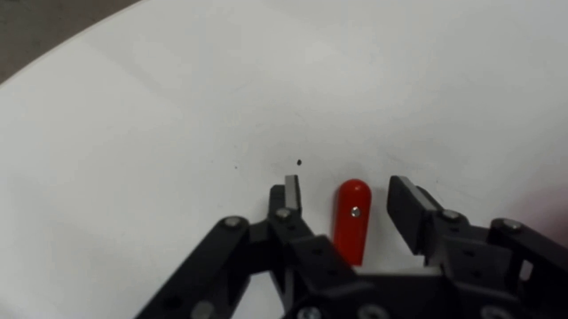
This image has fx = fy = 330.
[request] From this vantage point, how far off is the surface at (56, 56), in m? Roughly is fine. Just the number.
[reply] 0.19
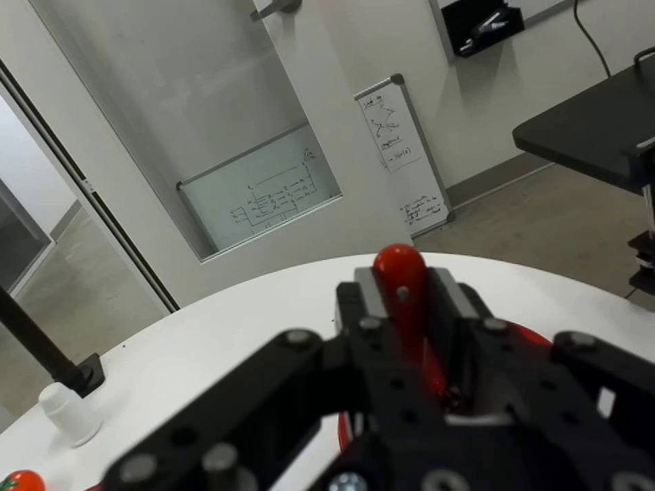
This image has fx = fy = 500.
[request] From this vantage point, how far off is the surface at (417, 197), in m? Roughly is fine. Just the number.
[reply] 2.03
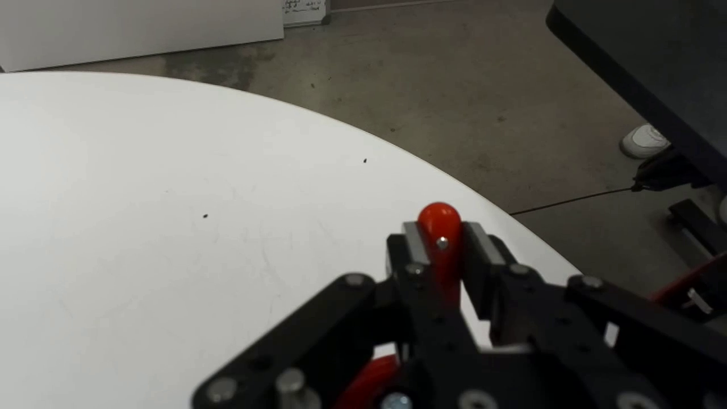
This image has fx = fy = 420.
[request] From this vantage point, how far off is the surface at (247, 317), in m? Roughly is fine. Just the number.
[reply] 0.25
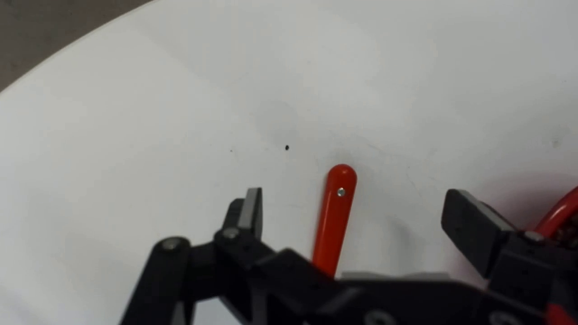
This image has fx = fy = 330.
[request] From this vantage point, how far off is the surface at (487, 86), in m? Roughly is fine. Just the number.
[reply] 0.21
